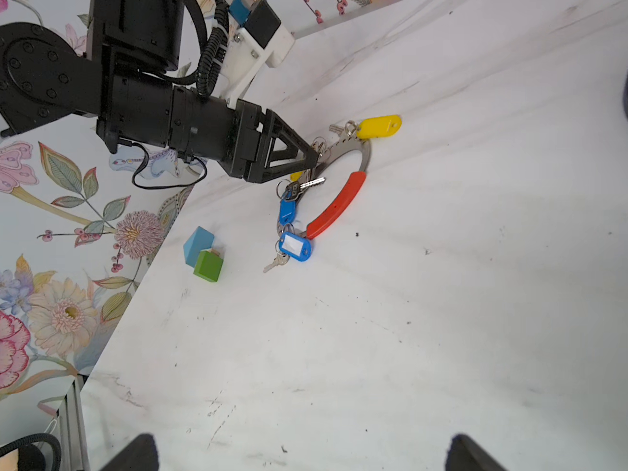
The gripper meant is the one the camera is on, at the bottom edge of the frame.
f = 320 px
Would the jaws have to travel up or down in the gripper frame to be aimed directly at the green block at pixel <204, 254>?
down
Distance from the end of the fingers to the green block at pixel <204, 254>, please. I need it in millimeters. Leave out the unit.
352
